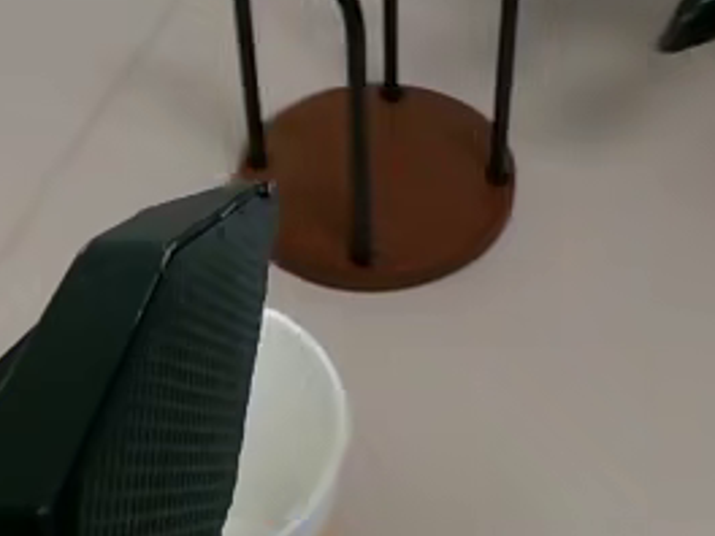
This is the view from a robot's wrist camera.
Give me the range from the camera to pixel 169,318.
7.7 cm.
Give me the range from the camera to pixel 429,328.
36.1 cm.
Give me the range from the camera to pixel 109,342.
7.1 cm.
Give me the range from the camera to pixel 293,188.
39.7 cm.
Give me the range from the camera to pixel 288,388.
25.6 cm.
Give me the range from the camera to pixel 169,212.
9.1 cm.
